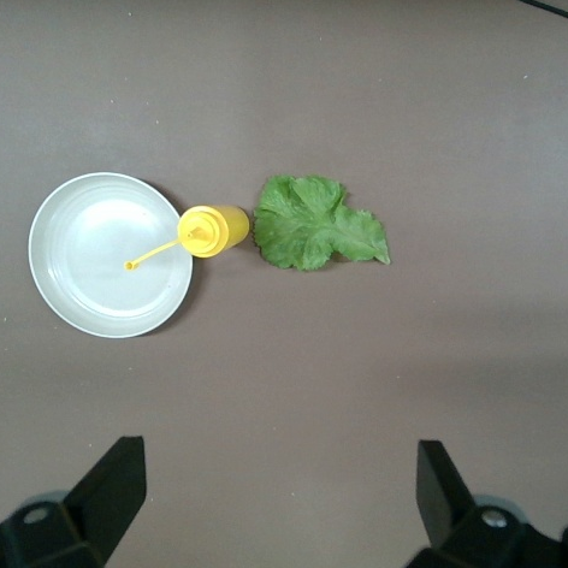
Viewed in portrait after a clockwise quarter-turn, does the cream-white plate at (102, 219) lie toward the bottom or top?
[A] bottom
[B] top
Answer: [B]
Would the cream-white plate at (102, 219) be cut away before the middle if you cropped the photo bit by bit from its right side?
[A] no
[B] yes
Answer: [A]
